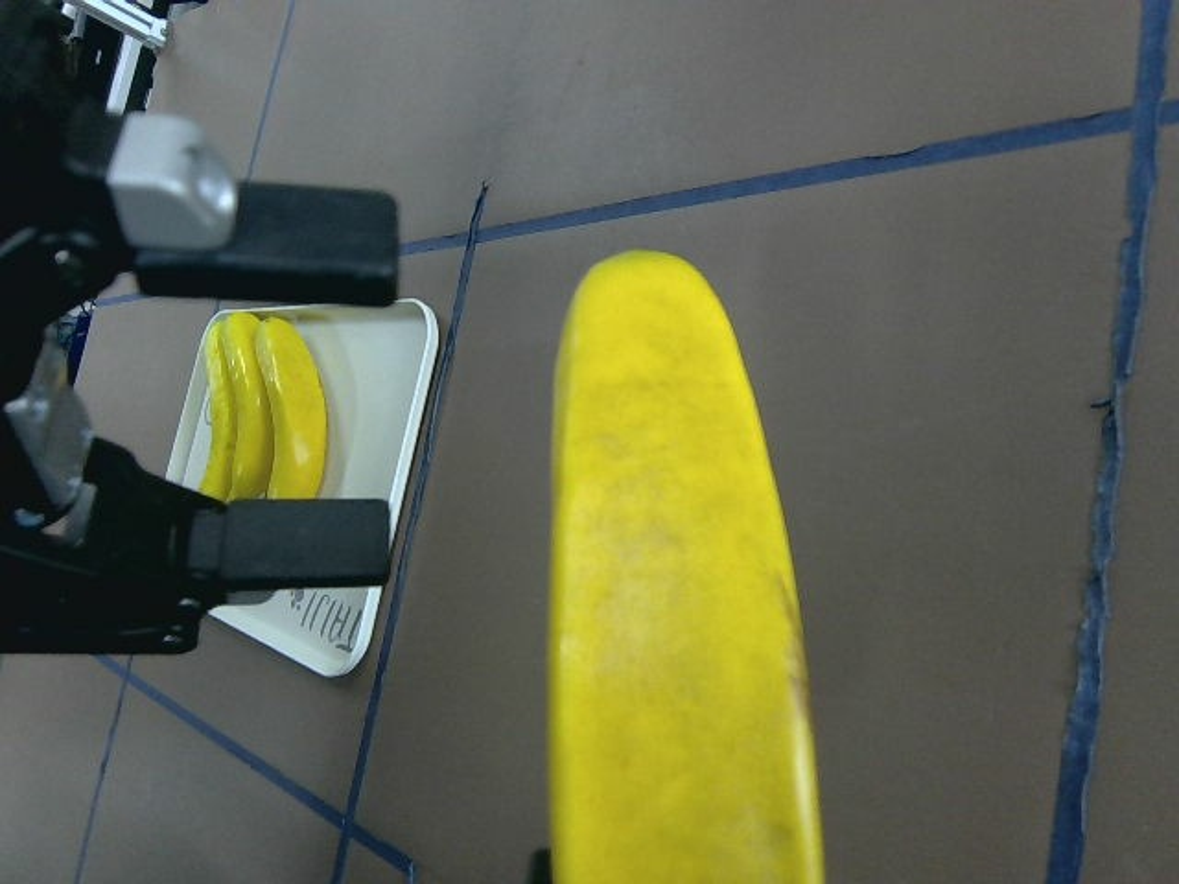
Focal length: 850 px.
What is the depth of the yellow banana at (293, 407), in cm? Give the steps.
Physical size ~ 4.0 cm
Edge pixels: (272, 409), (325, 404)
Size in the image = sqrt((325 - 272)**2 + (409 - 404)**2) = 53 px
Depth = focal length * physical size / size in the image = 850 * 4.0 / 53 = 64.2 cm
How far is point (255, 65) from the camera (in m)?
0.94
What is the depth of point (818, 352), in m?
0.39
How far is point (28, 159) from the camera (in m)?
0.16
